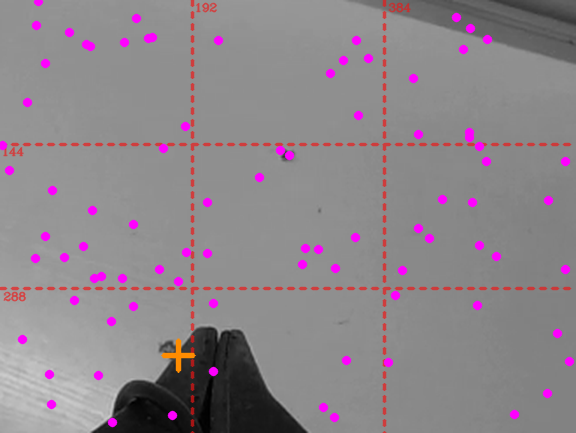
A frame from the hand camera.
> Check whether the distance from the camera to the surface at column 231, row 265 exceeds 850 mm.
No
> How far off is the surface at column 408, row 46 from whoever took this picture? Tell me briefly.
Roughly 554 mm.
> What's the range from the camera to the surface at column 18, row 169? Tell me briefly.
499 mm or so.
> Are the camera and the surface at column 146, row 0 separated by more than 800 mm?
No
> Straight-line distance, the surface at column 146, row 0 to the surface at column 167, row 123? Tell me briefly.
111 mm
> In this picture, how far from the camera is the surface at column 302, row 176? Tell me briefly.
About 511 mm from the camera.
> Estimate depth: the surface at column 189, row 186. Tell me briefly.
The camera is 503 mm from the surface at column 189, row 186.
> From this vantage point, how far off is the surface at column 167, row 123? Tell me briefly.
Looks like 519 mm.
